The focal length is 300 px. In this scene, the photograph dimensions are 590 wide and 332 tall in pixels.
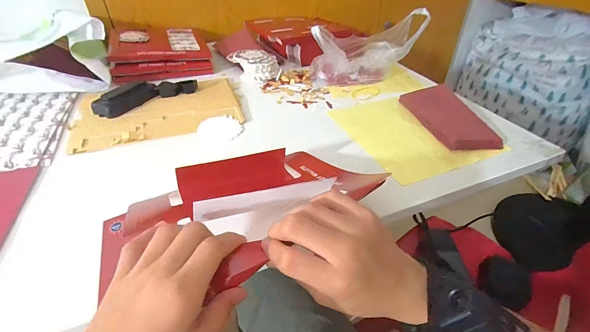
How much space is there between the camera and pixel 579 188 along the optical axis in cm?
101.1

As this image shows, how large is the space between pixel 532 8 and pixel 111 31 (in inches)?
57.15

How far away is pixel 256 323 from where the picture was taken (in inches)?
13.86

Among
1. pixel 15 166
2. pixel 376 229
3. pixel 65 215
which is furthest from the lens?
pixel 15 166

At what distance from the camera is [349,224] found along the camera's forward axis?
0.21 meters

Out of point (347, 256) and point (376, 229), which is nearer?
point (347, 256)

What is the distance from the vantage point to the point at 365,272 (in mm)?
191

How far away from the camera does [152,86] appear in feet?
1.82

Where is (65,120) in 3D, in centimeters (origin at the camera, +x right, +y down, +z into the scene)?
(-37.3, -7.3, 50.1)

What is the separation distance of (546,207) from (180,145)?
4.257ft

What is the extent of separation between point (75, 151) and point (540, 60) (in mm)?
1402

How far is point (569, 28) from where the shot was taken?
1.04m

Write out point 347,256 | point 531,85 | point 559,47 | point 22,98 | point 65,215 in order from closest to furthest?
point 347,256 → point 65,215 → point 22,98 → point 559,47 → point 531,85

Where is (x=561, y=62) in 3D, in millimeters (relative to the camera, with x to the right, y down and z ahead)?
(925, -359, 993)

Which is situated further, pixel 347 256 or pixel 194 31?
pixel 194 31

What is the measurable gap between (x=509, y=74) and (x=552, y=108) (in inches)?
7.97

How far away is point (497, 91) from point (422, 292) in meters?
1.34

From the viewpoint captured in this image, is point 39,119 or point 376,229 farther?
point 39,119

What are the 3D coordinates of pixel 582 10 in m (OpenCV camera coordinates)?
(0.962, -0.518, 0.957)

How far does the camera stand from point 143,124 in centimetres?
49.2

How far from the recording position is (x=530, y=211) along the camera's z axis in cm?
109.6

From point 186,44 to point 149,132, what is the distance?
29.9cm

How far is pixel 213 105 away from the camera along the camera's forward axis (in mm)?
541
